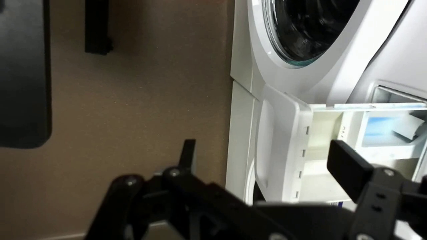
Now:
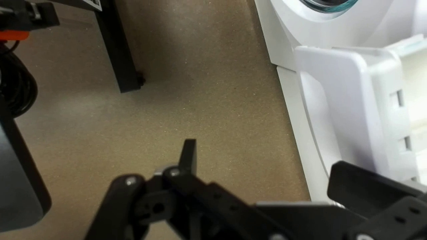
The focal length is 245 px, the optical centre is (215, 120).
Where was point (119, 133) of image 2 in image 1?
[66, 89]
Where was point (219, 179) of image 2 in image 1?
[151, 161]
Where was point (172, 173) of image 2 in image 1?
on the gripper
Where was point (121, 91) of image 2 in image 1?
[86, 50]
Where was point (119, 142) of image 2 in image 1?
[63, 98]
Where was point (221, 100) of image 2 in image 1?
[177, 92]
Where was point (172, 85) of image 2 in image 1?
[137, 62]
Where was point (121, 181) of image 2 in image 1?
on the gripper
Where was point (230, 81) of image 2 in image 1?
[190, 78]
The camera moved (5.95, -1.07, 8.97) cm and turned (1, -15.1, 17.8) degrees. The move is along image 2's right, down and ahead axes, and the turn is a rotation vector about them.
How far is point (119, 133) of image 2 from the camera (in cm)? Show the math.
Match in image 1: (66, 89)
Lens distortion: small
Corrected for the turn = (66, 89) rotated by (-1, 15.1, -17.8) degrees = (142, 129)
Parallax in x = 142 - 119 = 23 px
Pixels from centre = 142 - 215 = -73 px
Depth = (focal length * move right - pixels from centre * move ahead) / parallax = (245 * 5.95 - (-73) * 8.97) / 23 = (1457.75 - (-654.81)) / 23 = 2112.56 / 23 = 91.9 cm
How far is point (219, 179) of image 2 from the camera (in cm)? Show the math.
Match in image 1: (151, 161)
Lens distortion: small
Corrected for the turn = (151, 161) rotated by (-1, 15.1, -17.8) degrees = (232, 172)
Parallax in x = 232 - 219 = 13 px
Pixels from centre = 232 - 215 = 17 px
Depth = (focal length * move right - pixels from centre * move ahead) / parallax = (245 * 5.95 - 17 * 8.97) / 13 = (1457.75 - 152.49) / 13 = 1305.26 / 13 = 100.4 cm
